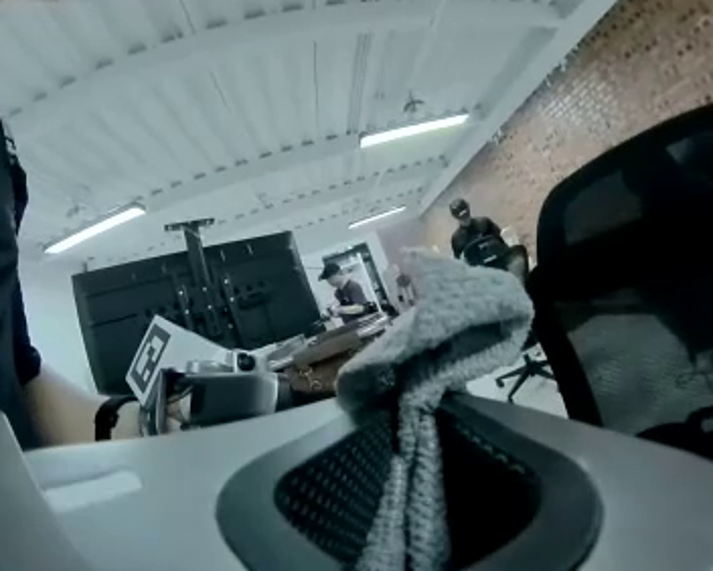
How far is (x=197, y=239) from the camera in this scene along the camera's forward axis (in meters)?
1.49

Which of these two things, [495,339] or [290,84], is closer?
[495,339]

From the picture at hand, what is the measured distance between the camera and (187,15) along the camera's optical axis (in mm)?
1263

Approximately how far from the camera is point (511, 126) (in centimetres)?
284.0

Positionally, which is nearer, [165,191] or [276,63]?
[276,63]

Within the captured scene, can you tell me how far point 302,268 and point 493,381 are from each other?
6.228 feet

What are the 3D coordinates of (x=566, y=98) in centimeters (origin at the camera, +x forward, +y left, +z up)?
(200.6, -185.2, 167.3)

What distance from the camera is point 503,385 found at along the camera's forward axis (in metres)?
2.34

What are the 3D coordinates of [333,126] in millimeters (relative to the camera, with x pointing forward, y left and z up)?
(2907, 287, 1618)

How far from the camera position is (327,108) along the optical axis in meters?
2.58

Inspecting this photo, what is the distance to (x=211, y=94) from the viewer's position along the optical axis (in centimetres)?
196.4

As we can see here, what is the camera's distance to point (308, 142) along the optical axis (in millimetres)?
3088

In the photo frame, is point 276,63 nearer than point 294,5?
No

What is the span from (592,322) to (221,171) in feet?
11.43

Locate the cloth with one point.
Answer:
[430, 327]

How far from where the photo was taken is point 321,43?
177.8 centimetres

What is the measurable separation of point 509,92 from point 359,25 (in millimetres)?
2006

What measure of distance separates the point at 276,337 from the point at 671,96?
300.1 cm
